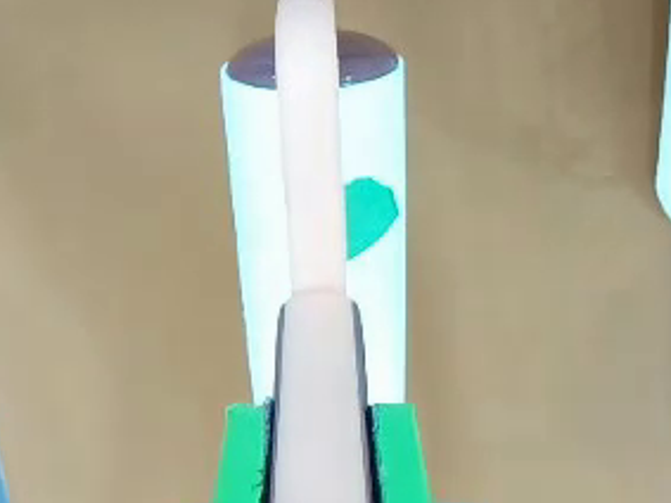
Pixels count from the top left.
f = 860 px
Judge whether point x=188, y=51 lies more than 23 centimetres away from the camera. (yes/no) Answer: Yes
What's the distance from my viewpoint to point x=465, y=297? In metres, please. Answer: 0.408 metres
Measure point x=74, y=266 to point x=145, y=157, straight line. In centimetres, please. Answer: 6.3 centimetres
